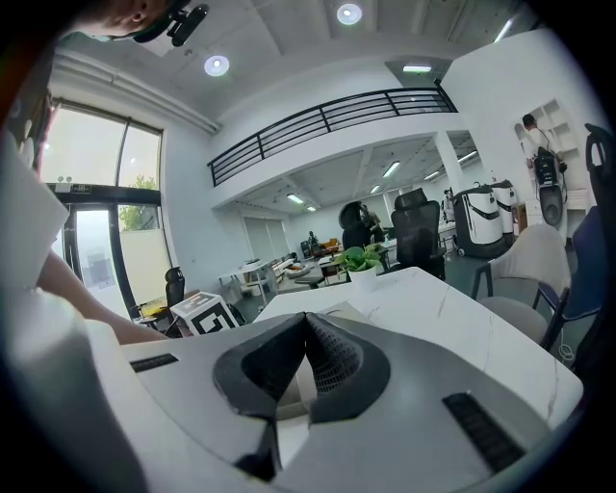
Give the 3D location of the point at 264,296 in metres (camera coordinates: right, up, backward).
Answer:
(-0.777, -0.915, -2.437)

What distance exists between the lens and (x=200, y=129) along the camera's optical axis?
2.862m

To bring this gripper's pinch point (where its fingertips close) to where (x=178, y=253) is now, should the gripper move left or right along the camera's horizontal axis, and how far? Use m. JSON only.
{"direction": "left", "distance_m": 2.415}

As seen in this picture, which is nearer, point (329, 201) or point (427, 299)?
point (427, 299)

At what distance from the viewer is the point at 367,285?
19.84 inches

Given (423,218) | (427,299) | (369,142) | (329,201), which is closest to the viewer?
(427,299)

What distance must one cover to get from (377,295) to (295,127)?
3.476 m

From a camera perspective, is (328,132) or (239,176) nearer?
(328,132)

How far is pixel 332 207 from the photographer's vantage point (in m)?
5.706

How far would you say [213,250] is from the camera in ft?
9.764

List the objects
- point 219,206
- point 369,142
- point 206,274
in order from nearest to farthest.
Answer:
point 369,142 → point 206,274 → point 219,206

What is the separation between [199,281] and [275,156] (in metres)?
2.921

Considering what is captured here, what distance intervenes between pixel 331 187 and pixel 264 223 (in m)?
2.796

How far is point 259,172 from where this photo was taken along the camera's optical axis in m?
2.721

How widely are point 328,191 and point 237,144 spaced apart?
325.5cm

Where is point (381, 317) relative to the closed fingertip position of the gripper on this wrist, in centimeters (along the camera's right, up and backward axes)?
(21.3, -15.2, -25.4)

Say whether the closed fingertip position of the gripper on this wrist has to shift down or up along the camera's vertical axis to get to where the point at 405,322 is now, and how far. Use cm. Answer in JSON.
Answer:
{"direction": "down", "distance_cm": 14.5}

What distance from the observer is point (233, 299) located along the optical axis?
9.546 ft

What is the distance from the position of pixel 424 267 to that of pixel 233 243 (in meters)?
3.983

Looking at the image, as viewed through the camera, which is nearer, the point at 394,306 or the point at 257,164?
the point at 394,306

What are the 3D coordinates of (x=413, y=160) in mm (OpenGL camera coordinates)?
(3280, 2623, -3598)

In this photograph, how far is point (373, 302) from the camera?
441mm

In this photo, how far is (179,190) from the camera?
2369 mm

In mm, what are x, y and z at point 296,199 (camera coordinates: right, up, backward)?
(-343, 1350, -4303)

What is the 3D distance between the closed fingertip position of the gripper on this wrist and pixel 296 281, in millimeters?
968

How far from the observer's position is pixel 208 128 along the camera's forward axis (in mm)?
2903

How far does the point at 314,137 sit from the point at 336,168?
1.150 m
